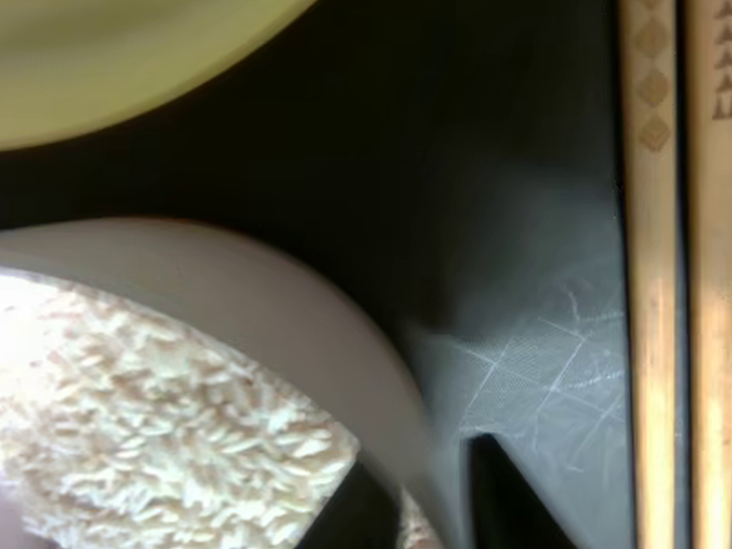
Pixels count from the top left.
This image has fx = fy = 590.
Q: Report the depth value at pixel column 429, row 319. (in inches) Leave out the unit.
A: 4.5
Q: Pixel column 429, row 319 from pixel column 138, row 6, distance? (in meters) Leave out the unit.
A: 0.073
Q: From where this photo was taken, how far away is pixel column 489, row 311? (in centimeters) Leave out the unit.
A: 11.2
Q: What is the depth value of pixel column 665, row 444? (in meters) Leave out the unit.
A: 0.114
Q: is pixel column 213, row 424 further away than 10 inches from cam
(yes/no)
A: no
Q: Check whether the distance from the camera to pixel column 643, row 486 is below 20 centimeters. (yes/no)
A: yes
